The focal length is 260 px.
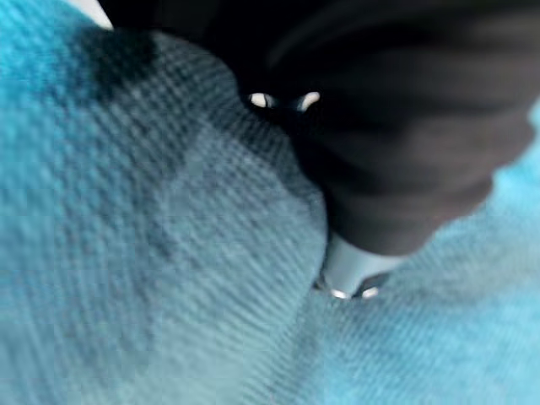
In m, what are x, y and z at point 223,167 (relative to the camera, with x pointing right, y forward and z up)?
(-0.012, 0.064, 0.012)

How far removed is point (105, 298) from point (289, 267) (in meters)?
0.04

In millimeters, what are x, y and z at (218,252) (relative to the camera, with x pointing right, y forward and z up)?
(-13, 61, -8)

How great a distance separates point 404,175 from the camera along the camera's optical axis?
0.188ft

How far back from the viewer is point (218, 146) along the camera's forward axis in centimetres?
6.5

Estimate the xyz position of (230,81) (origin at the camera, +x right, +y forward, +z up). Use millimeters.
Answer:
(-12, 73, 37)

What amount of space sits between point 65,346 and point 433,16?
0.261ft

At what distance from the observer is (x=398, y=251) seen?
0.07 metres

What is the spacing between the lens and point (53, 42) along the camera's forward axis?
0.166 feet

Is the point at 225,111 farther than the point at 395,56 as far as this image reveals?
Yes

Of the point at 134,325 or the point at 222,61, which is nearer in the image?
the point at 134,325

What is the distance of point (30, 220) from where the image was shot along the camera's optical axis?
0.04 m

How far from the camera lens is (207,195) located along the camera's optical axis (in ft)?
0.20

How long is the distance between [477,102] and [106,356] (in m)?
0.08

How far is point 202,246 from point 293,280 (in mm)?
26

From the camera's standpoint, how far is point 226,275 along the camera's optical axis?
6.1 centimetres

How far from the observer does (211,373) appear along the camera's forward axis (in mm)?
61

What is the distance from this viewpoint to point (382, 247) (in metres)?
0.07

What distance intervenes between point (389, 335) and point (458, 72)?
2.88 inches
